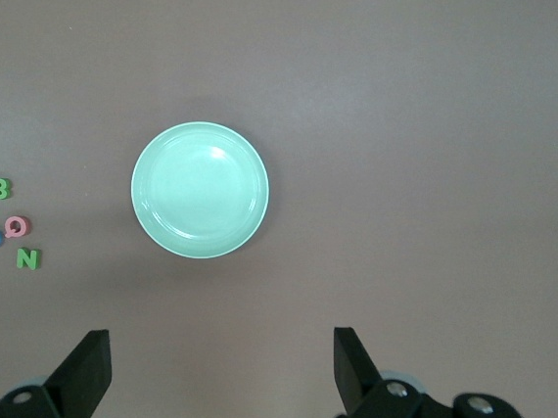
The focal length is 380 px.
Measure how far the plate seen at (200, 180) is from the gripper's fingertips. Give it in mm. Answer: 415
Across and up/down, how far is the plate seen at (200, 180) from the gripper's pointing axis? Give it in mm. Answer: left: 55, up: 38
